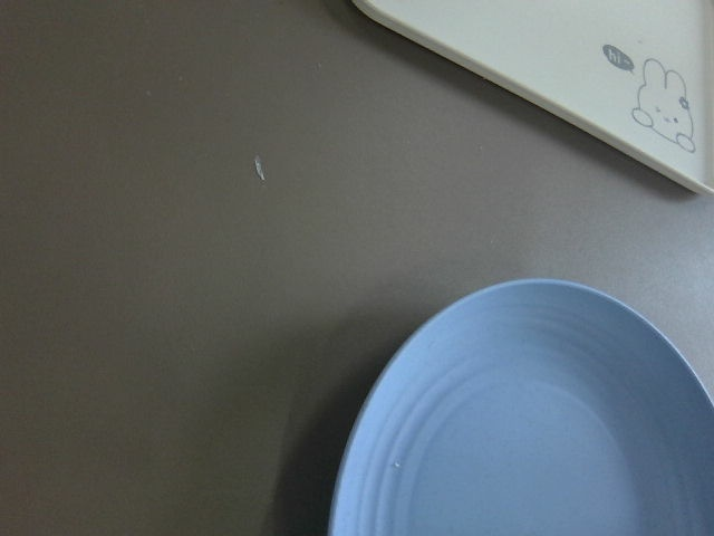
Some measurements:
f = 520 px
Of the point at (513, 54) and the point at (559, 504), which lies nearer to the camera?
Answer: The point at (559, 504), it seems.
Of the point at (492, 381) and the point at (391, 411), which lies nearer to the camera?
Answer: The point at (391, 411), it seems.
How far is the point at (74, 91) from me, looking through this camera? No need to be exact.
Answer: The camera is 213 millimeters from the point at (74, 91).
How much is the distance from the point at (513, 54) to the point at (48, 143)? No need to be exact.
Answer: Somewhere around 257 millimeters.
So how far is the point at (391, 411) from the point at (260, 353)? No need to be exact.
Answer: About 59 millimeters, straight-line.
